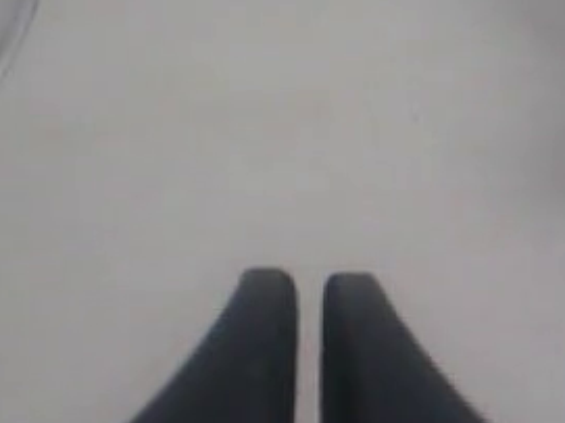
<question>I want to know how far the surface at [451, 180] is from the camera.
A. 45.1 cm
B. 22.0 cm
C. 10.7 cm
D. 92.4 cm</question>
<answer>A</answer>
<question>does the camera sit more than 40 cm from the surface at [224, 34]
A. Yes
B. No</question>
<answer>A</answer>
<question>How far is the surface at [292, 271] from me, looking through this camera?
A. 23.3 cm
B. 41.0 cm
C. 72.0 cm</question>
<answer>B</answer>
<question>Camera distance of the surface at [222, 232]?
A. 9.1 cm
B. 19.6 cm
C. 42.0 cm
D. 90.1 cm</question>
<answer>C</answer>
